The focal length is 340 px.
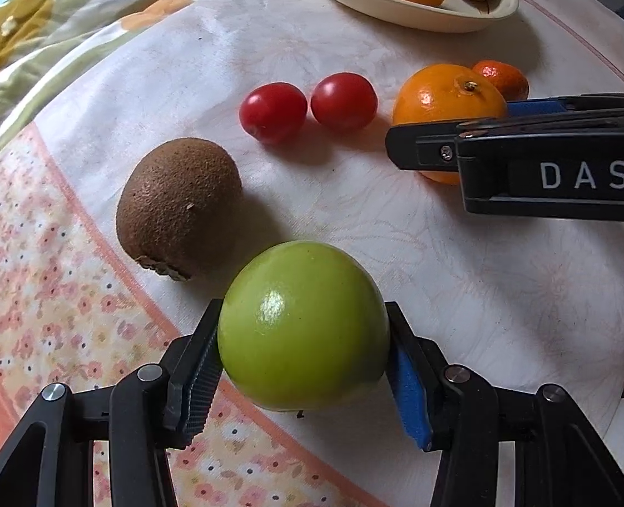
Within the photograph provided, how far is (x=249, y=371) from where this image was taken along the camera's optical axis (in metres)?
0.08

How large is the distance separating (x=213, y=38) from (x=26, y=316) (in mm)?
208

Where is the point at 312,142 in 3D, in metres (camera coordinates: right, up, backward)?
(0.000, 0.057, -0.168)

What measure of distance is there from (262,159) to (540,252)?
15.7cm

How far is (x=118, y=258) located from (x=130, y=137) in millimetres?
71

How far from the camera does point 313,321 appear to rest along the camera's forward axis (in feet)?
0.27

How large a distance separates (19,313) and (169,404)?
0.14 metres

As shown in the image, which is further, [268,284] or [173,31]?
[173,31]

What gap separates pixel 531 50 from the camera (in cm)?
21.4

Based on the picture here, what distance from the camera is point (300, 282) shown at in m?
0.09

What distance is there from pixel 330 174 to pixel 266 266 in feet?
0.27

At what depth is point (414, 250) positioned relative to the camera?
0.15 m

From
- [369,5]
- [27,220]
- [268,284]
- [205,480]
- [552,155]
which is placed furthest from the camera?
[369,5]

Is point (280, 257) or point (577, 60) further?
point (577, 60)

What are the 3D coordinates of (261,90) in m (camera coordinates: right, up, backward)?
(-0.024, 0.078, -0.149)

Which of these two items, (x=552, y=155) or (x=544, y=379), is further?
(x=544, y=379)

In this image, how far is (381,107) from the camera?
0.583 ft

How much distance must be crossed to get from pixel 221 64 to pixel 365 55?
0.09 meters

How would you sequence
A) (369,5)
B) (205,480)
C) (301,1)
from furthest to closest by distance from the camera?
(301,1), (369,5), (205,480)

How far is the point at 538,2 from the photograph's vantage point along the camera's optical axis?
252 millimetres

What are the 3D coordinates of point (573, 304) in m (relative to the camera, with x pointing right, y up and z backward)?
(0.144, -0.032, -0.147)

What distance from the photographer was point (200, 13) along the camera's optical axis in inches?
7.93

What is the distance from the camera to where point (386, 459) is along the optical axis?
124mm
